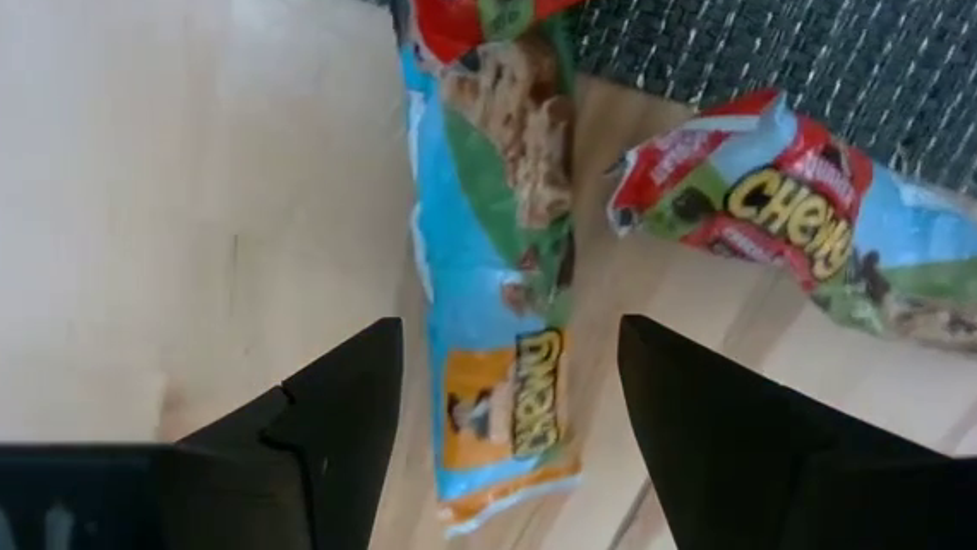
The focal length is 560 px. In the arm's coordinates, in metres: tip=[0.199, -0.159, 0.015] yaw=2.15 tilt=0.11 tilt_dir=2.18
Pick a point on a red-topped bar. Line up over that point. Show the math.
Red-topped bar: at (804, 233)
Where the gripper would land: (511, 331)
Error right in the image ≈ 0.055 m
Error up in the image ≈ 0.022 m
Image right, in the arm's axes = (cos(yaw), sin(yaw)) = (cos(2.15), sin(2.15)) = (-0.547, 0.837)
Image up, in the arm's axes = (-sin(yaw), cos(yaw)) = (-0.837, -0.547)
Move = error right × image right + error up × image up = 0.055 × (-0.547, 0.837) + 0.022 × (-0.837, -0.547) = (-0.048, 0.034) m
Target = tip + move = (0.199, -0.159) + (-0.048, 0.034) = (0.151, -0.125) m
Length of the move = √((-0.048)² + 0.034²) = 0.059 m
Lined up before moving (within 0.02 m)? 0.059 ≥ 0.02, so no
